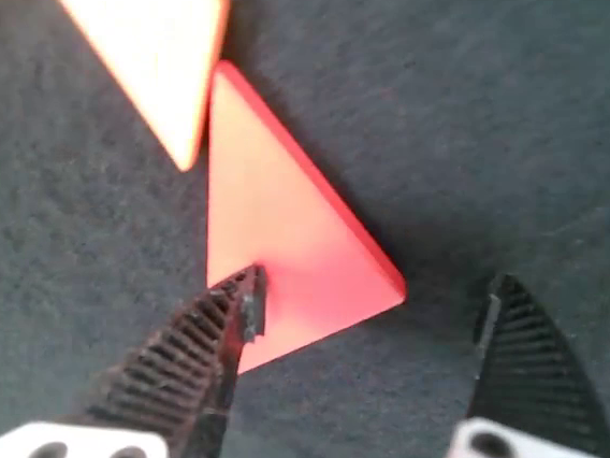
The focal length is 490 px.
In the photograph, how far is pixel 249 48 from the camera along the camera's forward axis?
0.300 feet

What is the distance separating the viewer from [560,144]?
3.74 inches

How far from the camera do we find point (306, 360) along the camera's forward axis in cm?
13.7

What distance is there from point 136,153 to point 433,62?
0.211 ft

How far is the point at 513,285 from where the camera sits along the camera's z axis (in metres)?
0.11

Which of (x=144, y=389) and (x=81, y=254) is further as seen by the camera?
(x=81, y=254)

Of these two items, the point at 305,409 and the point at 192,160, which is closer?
the point at 192,160

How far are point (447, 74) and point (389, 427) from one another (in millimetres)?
106

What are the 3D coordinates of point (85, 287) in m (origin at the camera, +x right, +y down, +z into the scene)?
(-0.059, 0.016, 0.131)

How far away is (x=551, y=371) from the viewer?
90 mm

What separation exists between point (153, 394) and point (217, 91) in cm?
5.7

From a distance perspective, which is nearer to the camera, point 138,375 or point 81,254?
point 138,375

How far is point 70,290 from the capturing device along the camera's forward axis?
132 millimetres

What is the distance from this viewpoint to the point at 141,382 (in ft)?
0.29

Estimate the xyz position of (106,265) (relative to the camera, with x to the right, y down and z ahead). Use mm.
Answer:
(-51, 9, 126)

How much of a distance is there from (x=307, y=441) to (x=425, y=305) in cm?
6.8

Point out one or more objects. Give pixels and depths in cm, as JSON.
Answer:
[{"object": "red triangle", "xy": [274, 245], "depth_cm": 11.4}]

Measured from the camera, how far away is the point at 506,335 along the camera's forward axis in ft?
0.33
